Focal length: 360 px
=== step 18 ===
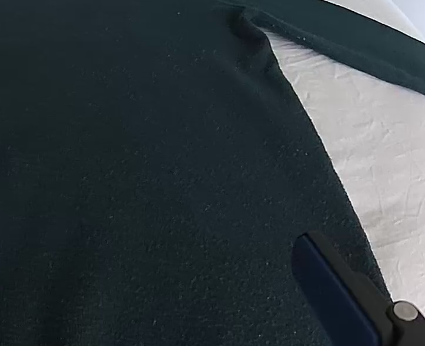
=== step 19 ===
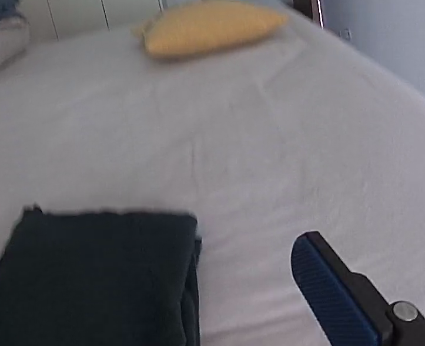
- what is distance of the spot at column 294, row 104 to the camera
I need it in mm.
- about 719mm
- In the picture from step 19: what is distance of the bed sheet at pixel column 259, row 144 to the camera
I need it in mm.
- about 621mm
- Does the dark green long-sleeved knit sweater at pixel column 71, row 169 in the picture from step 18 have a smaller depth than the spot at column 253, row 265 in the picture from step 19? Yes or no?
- yes
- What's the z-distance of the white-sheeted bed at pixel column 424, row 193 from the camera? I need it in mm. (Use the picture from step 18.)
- about 239mm
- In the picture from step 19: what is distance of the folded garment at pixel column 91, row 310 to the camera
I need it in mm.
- about 307mm
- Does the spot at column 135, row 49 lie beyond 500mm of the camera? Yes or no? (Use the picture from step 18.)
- no
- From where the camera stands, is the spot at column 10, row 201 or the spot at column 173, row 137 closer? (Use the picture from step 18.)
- the spot at column 10, row 201
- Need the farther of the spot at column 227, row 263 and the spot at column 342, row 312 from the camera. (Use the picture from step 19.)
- the spot at column 227, row 263
